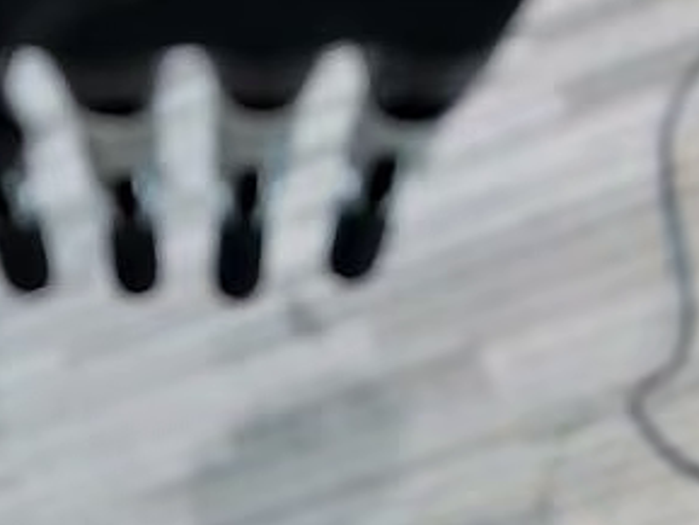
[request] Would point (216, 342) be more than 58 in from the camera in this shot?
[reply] no
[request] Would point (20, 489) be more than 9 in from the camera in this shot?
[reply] yes
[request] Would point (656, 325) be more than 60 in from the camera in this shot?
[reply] no
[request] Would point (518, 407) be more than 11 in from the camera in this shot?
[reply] yes
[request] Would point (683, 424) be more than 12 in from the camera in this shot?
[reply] yes
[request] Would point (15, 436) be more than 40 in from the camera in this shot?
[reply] no
